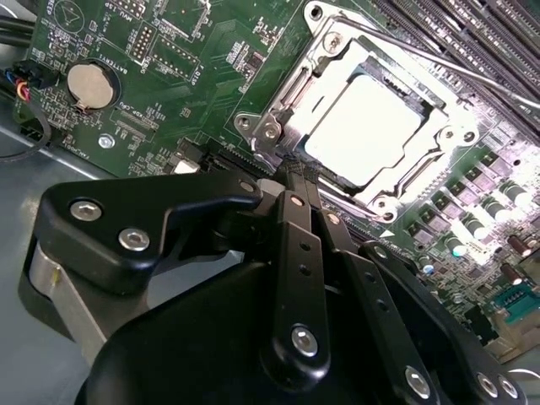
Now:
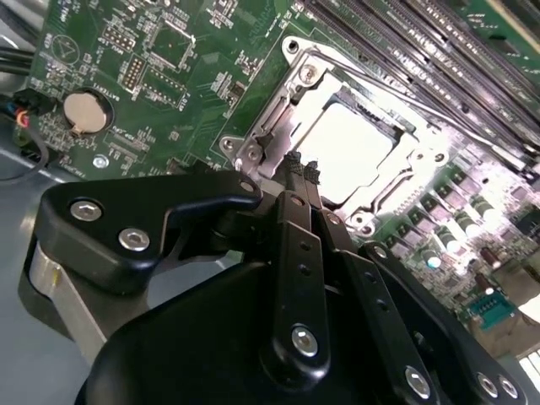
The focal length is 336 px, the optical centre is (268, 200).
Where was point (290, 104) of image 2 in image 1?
[312, 76]
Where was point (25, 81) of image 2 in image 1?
[26, 53]
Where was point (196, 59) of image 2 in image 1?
[210, 27]
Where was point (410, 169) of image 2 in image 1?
[438, 149]
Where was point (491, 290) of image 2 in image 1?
[519, 281]
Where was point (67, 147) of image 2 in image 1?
[71, 125]
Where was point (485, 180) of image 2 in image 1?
[516, 162]
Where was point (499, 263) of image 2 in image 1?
[529, 251]
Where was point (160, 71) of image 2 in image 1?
[172, 40]
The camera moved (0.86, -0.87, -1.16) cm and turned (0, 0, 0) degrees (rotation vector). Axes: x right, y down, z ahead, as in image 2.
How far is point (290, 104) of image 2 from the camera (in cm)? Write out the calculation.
Same point in image 1: (312, 76)
Lens distortion: small
With the camera's turn undone = (312, 76) rotated by (0, 0, 0) degrees = (312, 76)
Disparity in y = 76 − 104 = -28 px
Pixels from centre = 76 − 200 = -124 px
Depth = (focal length × move down − pixels from centre × move ahead) ÷ disparity = (336 × (-0.87) − (-124) × (-1.16)) ÷ (-28) = (-292.32 − 143.84) ÷ (-28) = -436.16 ÷ (-28) = 15.6 cm
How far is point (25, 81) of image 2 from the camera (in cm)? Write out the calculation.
Same point in image 1: (26, 53)
Lens distortion: small
With the camera's turn undone = (26, 53) rotated by (0, 0, 0) degrees = (26, 53)
Disparity in y = 53 − 81 = -28 px
Pixels from centre = 53 − 200 = -147 px
Depth = (focal length × move down − pixels from centre × move ahead) ÷ disparity = (336 × (-0.87) − (-147) × (-1.16)) ÷ (-28) = (-292.32 − 170.52) ÷ (-28) = -462.84 ÷ (-28) = 16.5 cm
